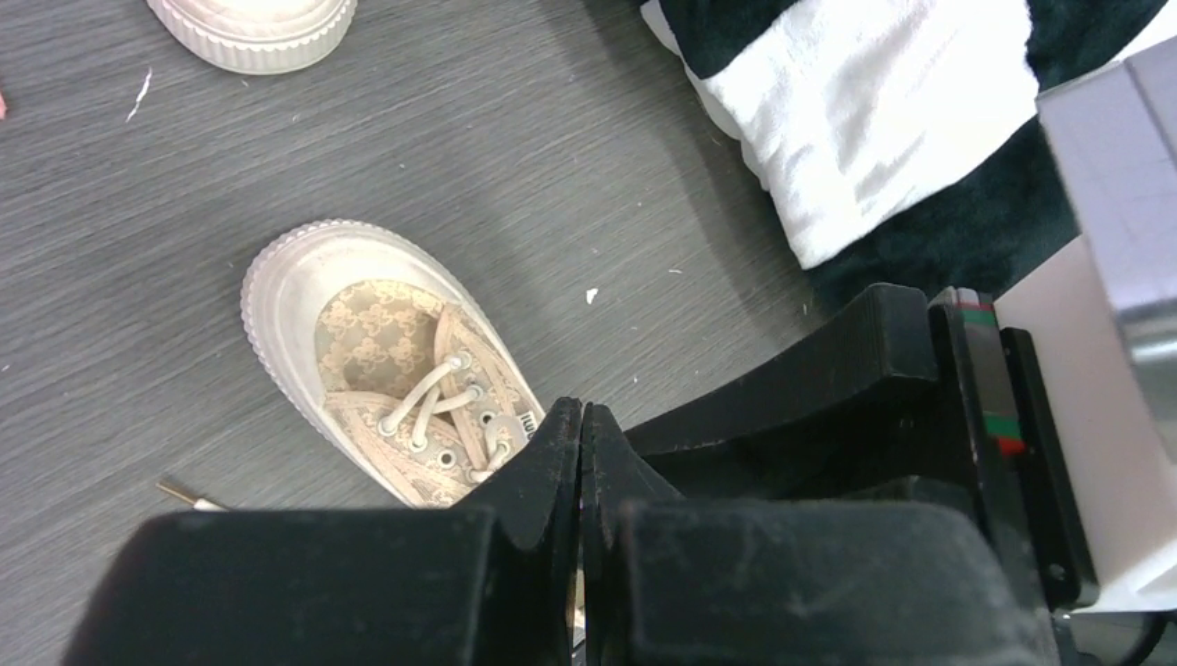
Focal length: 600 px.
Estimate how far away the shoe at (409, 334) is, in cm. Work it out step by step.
True span ~ 9.0 cm
Edge pixels: (310, 421), (463, 288)
Apparent span = sqrt((463 - 310)**2 + (421 - 288)**2) = 203 px
Depth = focal length * true span / apparent span = 600 * 9.0 / 203 = 26.6 cm
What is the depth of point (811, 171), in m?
0.346
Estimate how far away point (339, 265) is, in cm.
25.4
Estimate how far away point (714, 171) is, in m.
0.409
